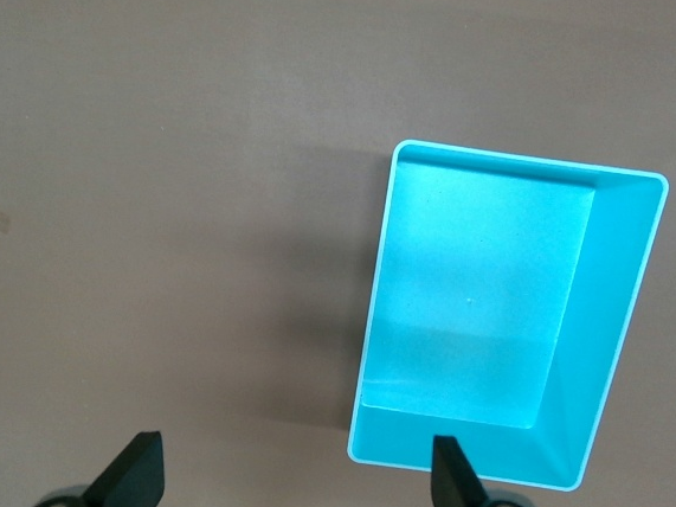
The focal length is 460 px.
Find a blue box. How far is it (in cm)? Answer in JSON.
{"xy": [512, 260], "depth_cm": 51.8}
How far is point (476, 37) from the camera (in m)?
0.466
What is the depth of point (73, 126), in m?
0.501
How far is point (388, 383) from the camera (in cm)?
55.8
